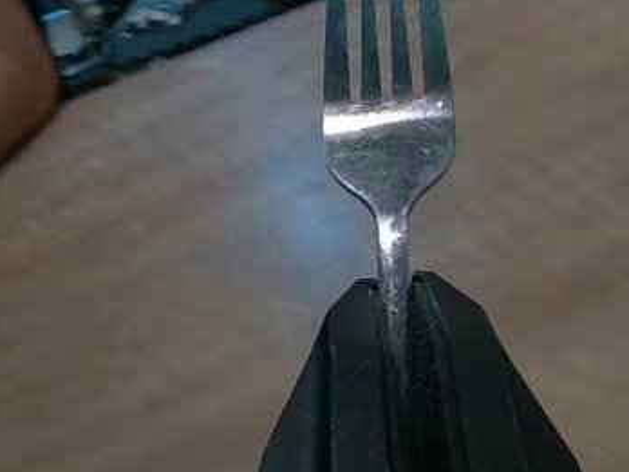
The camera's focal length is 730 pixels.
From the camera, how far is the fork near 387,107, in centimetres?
13.4

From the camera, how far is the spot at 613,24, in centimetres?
34.4

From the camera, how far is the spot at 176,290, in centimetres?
27.7

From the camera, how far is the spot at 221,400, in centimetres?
22.0

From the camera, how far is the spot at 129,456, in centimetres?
21.4

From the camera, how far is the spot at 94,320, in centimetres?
27.8

